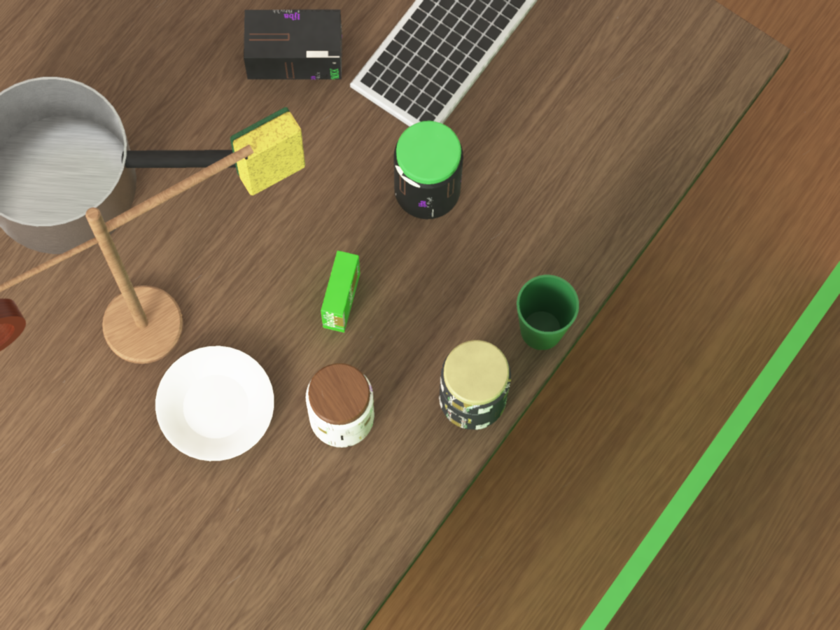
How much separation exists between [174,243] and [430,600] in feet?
2.60

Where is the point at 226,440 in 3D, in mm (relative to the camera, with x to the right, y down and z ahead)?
(-241, 157, 2382)

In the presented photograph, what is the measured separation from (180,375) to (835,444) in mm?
1152

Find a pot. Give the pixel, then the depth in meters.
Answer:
(69, 162), 2.492 meters

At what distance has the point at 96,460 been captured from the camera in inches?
93.73

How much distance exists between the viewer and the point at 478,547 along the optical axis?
297.3cm

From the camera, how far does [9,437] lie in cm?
238.9

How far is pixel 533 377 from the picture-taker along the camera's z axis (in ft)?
7.93

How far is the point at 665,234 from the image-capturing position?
312.5cm

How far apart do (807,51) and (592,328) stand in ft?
2.02

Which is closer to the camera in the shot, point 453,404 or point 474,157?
point 453,404

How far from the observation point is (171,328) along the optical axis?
2417 millimetres

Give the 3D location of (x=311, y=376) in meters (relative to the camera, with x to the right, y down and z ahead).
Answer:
(-0.137, 0.077, 2.415)

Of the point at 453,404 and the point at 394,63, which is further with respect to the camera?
the point at 394,63

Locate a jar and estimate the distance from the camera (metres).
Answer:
[474, 384], 2.279 metres

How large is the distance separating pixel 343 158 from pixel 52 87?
383 millimetres

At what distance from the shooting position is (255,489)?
2372 millimetres

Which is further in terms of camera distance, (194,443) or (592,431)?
(592,431)

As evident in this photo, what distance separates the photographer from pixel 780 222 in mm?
3133
